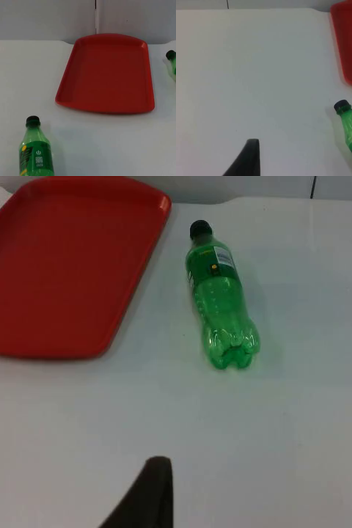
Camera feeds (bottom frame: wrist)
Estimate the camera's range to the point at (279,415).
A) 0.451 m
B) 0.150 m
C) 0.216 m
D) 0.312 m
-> A
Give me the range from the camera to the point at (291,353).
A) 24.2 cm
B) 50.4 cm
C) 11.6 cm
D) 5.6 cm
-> B
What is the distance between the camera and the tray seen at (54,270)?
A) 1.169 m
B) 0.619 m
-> B
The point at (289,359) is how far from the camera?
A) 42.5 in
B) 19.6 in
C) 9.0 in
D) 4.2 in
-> B
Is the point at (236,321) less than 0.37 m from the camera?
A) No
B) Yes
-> A
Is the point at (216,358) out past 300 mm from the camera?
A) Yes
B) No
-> A
